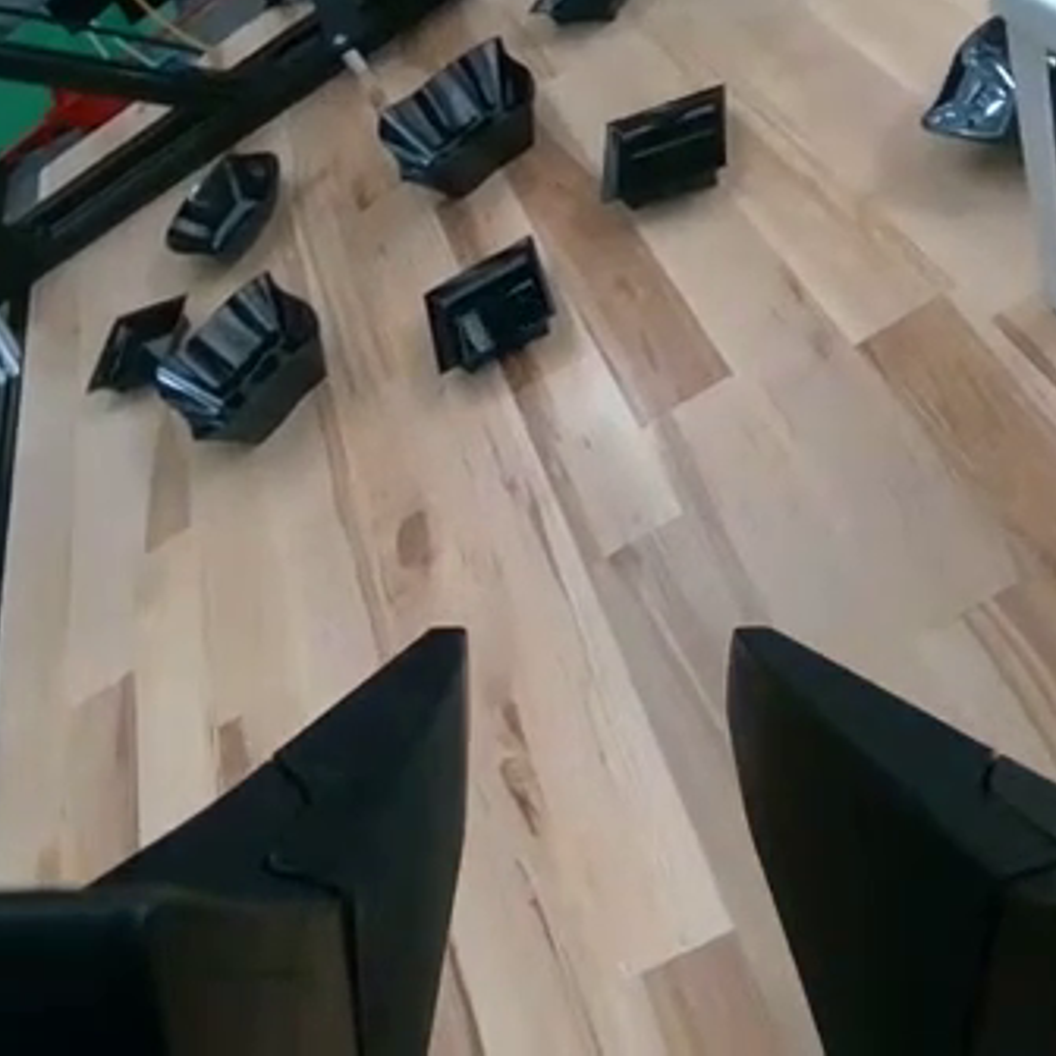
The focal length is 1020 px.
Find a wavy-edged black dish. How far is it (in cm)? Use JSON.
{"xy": [457, 130], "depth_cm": 56.4}
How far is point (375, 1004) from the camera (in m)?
0.065
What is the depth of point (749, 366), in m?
0.418
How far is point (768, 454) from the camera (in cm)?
39.0
